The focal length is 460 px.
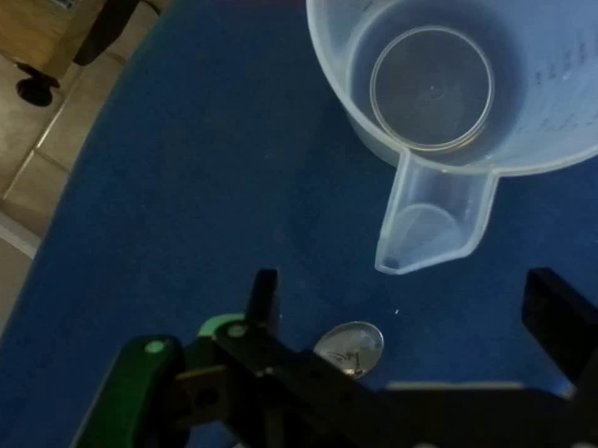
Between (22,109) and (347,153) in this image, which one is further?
(22,109)

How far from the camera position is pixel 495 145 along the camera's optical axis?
0.836 ft

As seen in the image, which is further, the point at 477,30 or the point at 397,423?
the point at 477,30

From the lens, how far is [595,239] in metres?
0.267

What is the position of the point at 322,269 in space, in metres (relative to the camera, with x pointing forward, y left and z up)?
(0.277, -0.014, -0.028)

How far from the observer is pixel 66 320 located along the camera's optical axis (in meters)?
0.286

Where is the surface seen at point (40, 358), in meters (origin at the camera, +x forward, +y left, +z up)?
(0.289, 0.160, -0.083)

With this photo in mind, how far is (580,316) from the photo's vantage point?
0.386 ft

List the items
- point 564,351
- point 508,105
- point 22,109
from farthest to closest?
point 22,109 > point 508,105 > point 564,351

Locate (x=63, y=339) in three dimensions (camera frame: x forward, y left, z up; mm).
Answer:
(287, 144, -71)

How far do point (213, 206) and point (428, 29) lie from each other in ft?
0.534

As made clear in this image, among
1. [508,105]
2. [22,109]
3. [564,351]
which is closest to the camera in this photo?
[564,351]

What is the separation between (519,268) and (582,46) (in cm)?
12.8

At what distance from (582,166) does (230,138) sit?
0.210m

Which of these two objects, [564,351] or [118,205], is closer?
[564,351]

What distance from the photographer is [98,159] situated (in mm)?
279

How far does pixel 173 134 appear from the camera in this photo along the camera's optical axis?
0.275 m

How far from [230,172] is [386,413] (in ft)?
0.702

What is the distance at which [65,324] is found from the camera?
286 millimetres

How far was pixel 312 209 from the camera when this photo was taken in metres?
0.274

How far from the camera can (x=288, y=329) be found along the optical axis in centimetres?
28.0

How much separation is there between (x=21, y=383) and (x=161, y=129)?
18.1 centimetres

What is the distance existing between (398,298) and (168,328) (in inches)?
5.60
